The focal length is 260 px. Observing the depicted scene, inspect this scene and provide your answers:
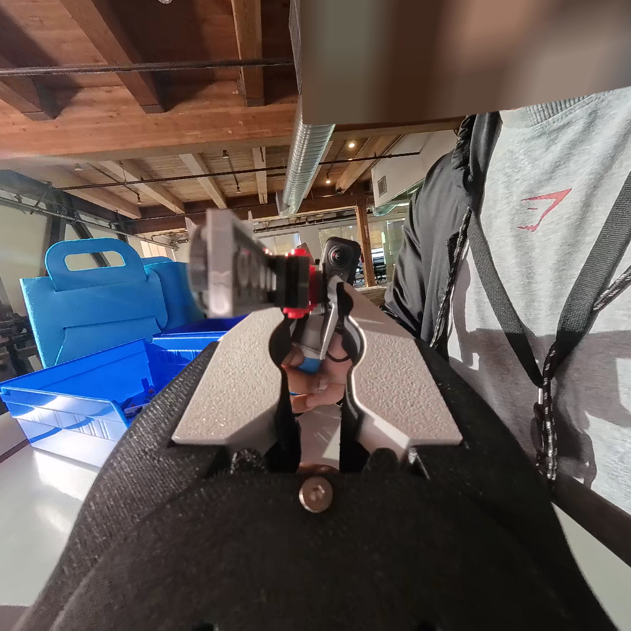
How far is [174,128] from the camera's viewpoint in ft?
10.87

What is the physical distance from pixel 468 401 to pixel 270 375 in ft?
0.19

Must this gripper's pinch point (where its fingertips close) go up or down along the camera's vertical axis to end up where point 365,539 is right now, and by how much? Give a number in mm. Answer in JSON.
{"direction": "down", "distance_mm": 54}

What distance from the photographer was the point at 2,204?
163.73 inches

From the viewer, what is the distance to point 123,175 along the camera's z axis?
4748 mm

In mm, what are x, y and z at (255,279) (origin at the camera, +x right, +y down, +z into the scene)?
(-18, -11, 82)

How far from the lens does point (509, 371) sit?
0.794ft

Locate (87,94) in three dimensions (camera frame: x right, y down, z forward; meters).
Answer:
(-2.677, -2.593, 3.105)

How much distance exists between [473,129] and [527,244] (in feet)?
0.46

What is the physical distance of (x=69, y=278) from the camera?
0.58m

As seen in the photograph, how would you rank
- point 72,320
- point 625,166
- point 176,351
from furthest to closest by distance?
point 72,320 > point 176,351 > point 625,166

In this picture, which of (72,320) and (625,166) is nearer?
(625,166)

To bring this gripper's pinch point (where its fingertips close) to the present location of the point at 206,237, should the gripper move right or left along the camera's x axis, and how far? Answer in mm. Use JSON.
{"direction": "left", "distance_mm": 27}

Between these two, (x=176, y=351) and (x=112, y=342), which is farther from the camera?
(x=112, y=342)

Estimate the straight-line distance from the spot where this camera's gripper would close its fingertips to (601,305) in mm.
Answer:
187

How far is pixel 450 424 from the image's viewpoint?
0.219 feet

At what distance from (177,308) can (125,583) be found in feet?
2.24

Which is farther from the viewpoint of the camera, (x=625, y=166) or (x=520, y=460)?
(x=625, y=166)

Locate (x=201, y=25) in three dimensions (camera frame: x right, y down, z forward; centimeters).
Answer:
(-109.7, -279.1, 255.0)

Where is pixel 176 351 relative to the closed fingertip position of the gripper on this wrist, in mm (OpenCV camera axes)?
(-264, 84, 349)

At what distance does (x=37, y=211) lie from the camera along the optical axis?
4.65 meters

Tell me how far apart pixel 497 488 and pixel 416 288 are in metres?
0.36

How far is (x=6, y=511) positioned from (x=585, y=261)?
559 mm

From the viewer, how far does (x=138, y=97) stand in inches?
116.12

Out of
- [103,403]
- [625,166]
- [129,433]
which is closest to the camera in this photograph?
[129,433]

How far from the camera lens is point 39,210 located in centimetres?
459.8

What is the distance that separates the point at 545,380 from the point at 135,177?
6.47m
